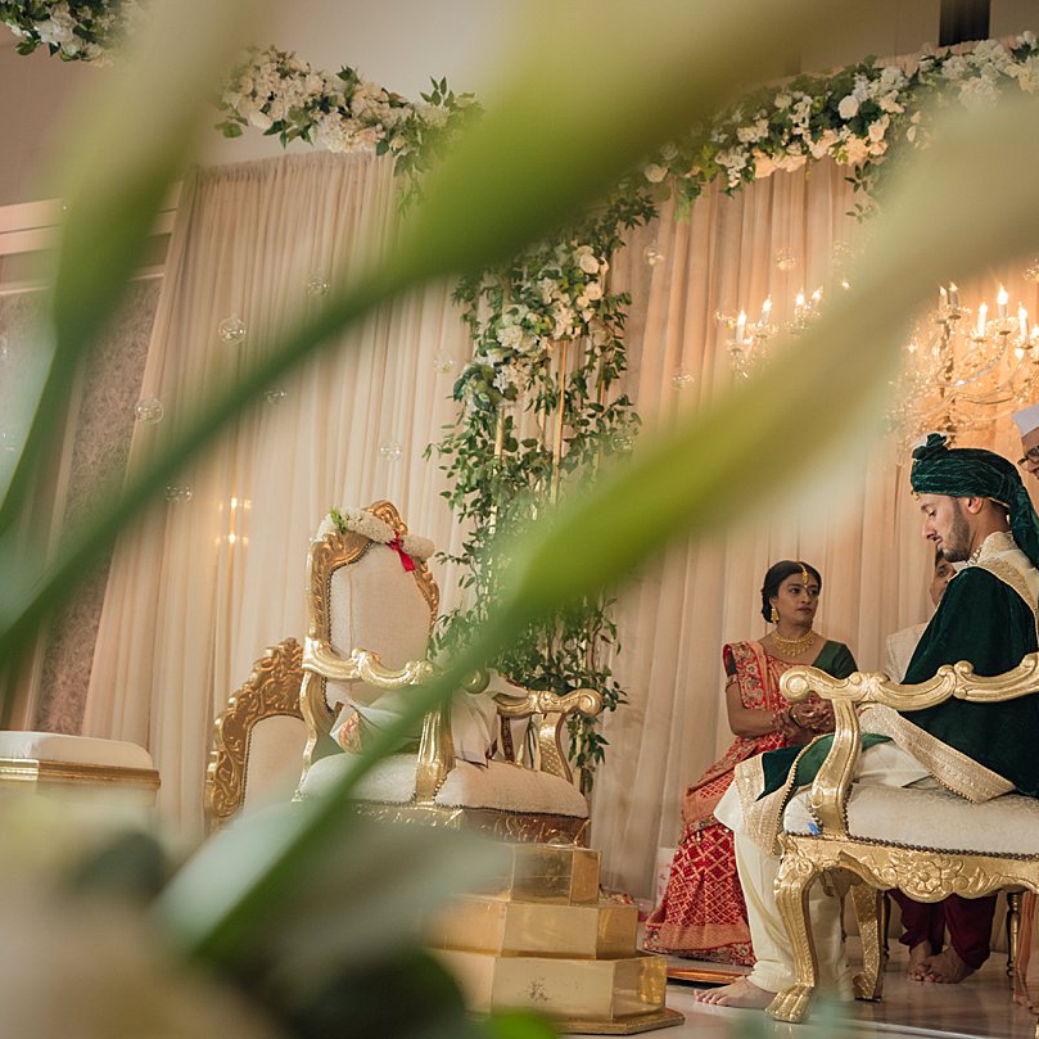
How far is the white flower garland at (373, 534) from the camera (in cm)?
441.0
